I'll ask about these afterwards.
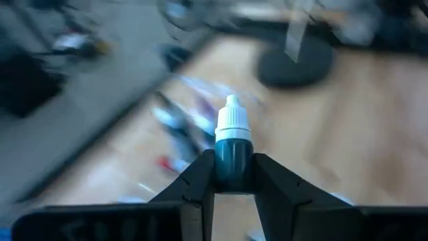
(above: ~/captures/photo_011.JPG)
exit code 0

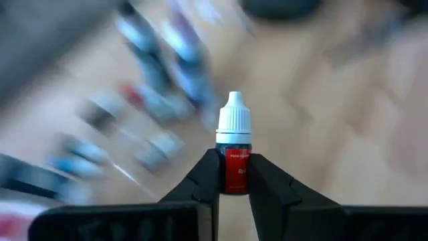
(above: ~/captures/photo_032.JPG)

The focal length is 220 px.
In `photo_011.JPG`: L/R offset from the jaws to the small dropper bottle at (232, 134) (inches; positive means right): -0.1
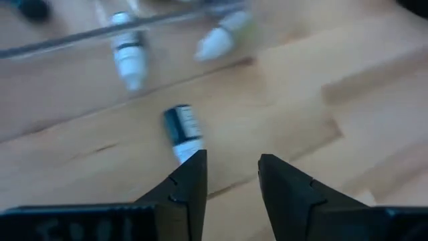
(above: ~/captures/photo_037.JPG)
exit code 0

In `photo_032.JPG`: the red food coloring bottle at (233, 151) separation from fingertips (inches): 0.7
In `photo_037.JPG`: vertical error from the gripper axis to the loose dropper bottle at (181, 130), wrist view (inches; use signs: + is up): 0.2
